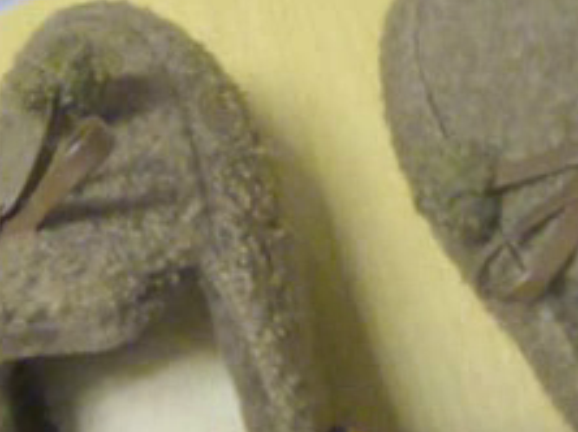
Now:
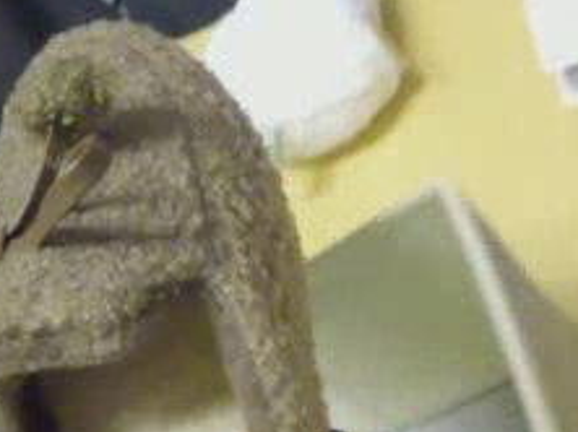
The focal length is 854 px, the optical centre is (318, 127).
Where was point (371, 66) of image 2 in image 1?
out of view
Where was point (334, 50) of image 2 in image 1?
out of view
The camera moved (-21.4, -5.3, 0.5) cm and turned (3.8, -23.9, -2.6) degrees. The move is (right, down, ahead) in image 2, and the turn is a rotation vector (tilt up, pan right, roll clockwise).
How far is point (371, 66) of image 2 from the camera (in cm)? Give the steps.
In image 1: out of view, so can't triangulate
Depth: about 52.4 cm
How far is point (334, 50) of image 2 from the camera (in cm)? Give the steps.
In image 1: out of view, so can't triangulate
Depth: about 51.8 cm
